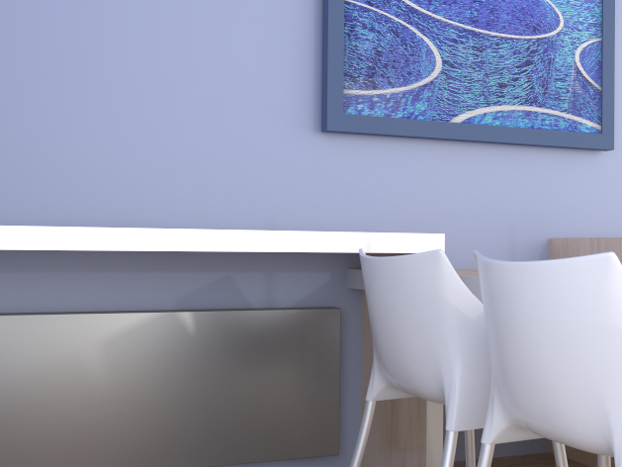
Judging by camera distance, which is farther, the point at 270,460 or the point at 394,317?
the point at 270,460

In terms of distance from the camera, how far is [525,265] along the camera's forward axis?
167 centimetres

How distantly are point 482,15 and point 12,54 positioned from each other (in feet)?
5.48

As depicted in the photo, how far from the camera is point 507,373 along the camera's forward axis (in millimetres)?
1801

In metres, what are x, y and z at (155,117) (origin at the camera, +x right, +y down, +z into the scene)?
(-0.50, -0.38, 2.84)

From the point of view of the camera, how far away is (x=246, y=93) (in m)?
2.96

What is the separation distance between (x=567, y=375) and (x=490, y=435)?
13.8 inches

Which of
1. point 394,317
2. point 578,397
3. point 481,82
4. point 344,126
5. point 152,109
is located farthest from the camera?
point 481,82

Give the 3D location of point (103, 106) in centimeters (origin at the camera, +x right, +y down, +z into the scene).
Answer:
(-66, -40, 278)

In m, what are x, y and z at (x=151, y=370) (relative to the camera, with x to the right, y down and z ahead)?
(-0.50, 0.43, 2.75)

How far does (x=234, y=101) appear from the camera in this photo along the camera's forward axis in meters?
2.95

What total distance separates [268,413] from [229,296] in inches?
16.0

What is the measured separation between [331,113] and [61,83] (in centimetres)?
89

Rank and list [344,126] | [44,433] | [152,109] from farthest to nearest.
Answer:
1. [344,126]
2. [152,109]
3. [44,433]

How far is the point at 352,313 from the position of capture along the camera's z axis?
3.11 m

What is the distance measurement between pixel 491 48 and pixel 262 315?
132 cm

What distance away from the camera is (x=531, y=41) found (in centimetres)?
334

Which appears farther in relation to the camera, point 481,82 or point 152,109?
point 481,82

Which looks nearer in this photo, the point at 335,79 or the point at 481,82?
the point at 335,79

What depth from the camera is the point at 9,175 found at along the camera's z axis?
2.66 m

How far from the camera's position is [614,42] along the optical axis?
3491mm

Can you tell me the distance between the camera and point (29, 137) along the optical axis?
2688 mm

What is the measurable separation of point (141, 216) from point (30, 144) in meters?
0.40
